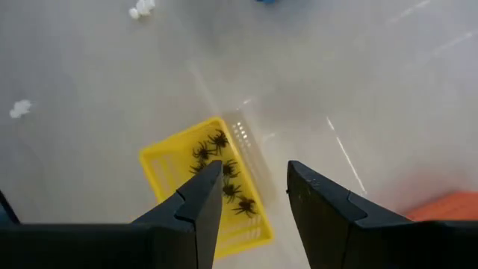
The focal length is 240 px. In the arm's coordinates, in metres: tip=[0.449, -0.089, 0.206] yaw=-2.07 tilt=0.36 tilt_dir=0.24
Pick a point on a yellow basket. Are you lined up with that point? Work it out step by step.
Yellow basket: pixel (168, 160)
Spot straight below the gripper: (286, 133)
Error right in the image ~ -0.153 m
Error up in the image ~ -0.038 m
Image right, in the arm's axes = (cos(yaw), sin(yaw)) = (cos(-2.07), sin(-2.07)) = (-0.479, -0.878)
Image up, in the arm's axes = (-sin(yaw), cos(yaw)) = (0.878, -0.479)
Move = error right * image right + error up * image up = -0.153 * (-0.479, -0.878) + (-0.038) * (0.878, -0.479) = (0.040, 0.153) m
Goal = tip + move = (0.449, -0.089) + (0.040, 0.153) = (0.489, 0.064) m
Distance to move = sqrt(0.040**2 + 0.153**2) = 0.158 m
Lined up (within 0.02 m)? 0.158 >= 0.02, so no
